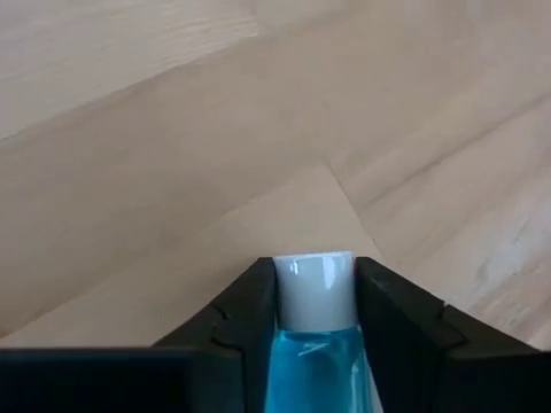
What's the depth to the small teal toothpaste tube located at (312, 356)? ~91mm.
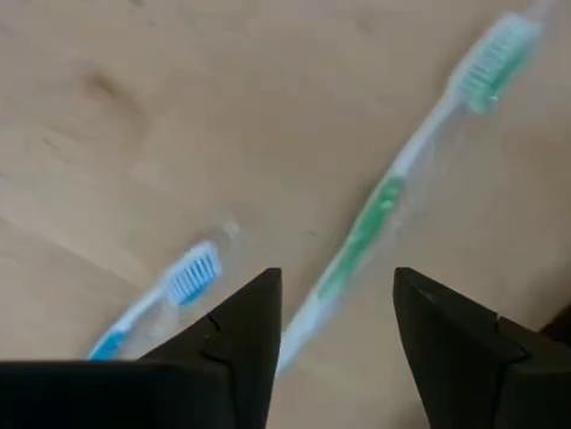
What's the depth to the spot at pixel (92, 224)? ~169mm.
